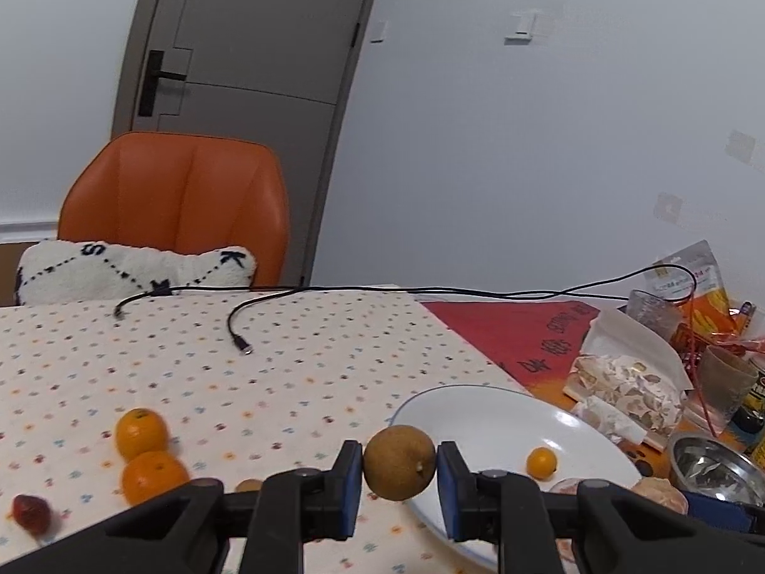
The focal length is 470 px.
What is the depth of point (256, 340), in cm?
46.3
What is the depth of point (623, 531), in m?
0.074
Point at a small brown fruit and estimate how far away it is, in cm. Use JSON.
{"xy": [29, 510], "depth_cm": 18.5}
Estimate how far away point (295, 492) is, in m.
0.095
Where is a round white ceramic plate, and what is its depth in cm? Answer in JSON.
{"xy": [495, 425], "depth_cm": 39.2}
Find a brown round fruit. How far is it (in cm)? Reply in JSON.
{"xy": [398, 471], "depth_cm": 14.7}
